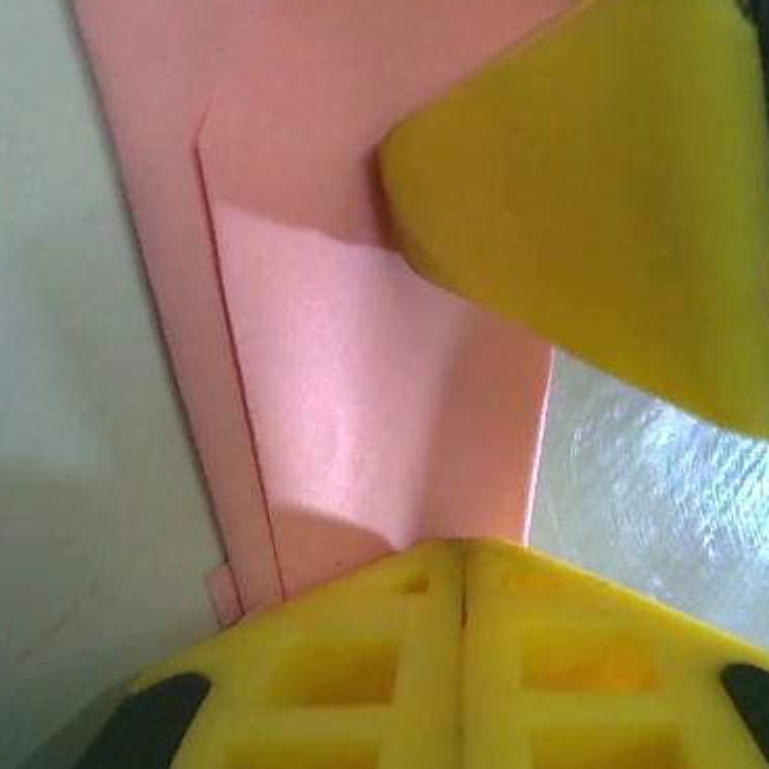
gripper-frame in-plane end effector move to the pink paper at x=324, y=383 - left by 1 cm, then up by 3 cm
